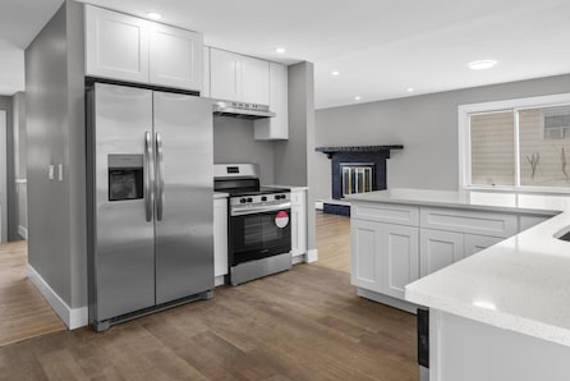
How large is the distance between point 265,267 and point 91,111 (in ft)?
7.01

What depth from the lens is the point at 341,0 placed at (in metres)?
2.76

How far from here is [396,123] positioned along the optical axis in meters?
7.20

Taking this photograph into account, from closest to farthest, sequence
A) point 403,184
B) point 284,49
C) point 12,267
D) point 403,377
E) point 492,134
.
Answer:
point 403,377 → point 284,49 → point 12,267 → point 492,134 → point 403,184

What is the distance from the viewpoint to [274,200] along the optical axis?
4109mm

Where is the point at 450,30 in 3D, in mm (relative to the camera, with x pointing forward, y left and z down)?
(3308, -1519, -1473)

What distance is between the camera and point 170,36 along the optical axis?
11.0ft

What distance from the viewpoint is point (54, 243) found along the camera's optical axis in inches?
135

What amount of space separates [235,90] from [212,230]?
1528 millimetres

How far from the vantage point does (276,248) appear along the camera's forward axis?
417cm

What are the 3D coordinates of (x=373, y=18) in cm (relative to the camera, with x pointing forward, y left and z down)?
(310, -75, -145)

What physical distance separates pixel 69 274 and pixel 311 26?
8.94ft

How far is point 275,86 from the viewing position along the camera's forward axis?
4.52 meters

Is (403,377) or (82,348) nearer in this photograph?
(403,377)

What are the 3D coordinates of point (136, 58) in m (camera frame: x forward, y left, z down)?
(3.17, 1.17, -1.06)

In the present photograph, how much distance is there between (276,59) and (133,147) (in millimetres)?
2066

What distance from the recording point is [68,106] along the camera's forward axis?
299 cm

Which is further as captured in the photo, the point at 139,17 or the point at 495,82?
the point at 495,82

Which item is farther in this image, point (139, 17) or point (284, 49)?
point (284, 49)

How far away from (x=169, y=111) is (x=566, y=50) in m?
4.11

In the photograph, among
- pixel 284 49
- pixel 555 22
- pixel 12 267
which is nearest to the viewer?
pixel 555 22

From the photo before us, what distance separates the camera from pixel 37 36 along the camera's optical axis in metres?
3.66

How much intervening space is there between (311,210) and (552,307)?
380 centimetres
